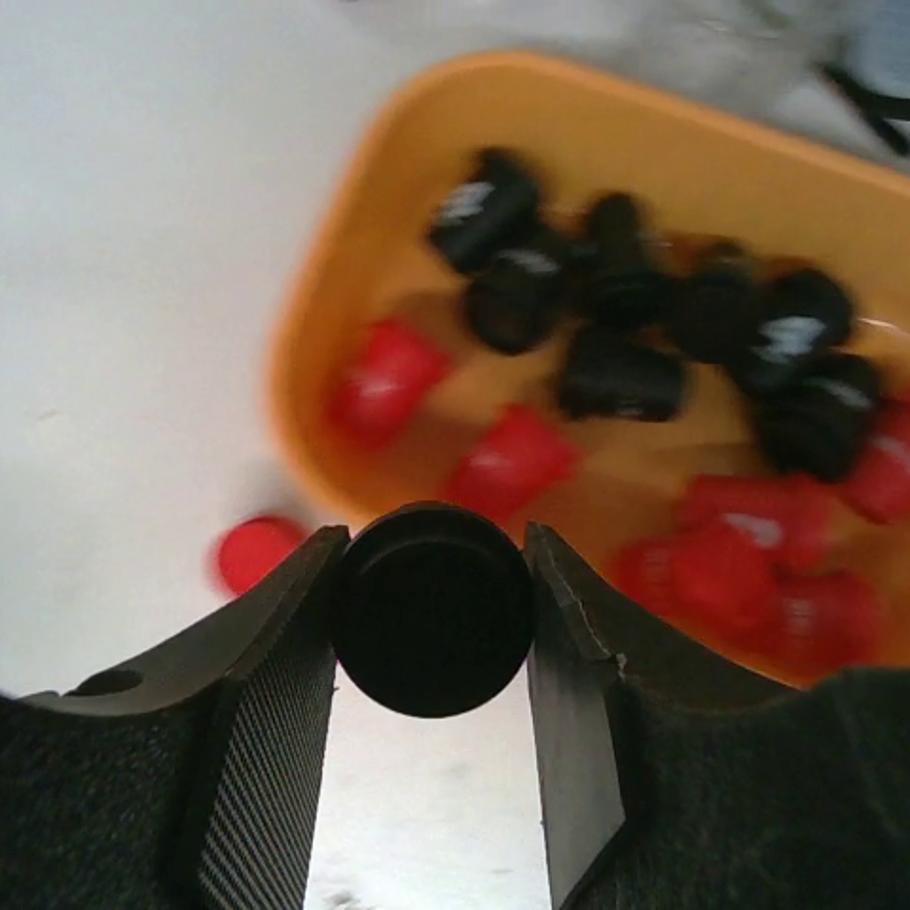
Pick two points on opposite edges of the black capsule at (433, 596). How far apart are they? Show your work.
Physical size: about 3.6 cm
Edges: (433, 505), (433, 717)
Size in pixels = 717 - 505 = 212 px
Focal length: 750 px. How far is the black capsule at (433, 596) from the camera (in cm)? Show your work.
Distance from the camera = focal length * physical size / size in pixels = 750 * 3.6 / 212 = 12.7 cm
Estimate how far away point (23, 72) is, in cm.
31.3
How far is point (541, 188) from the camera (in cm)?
26.9
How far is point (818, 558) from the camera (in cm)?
24.9
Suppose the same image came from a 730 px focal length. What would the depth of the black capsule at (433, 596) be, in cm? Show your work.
Distance from the camera = focal length * physical size / size in pixels = 730 * 3.6 / 212 = 12.4 cm
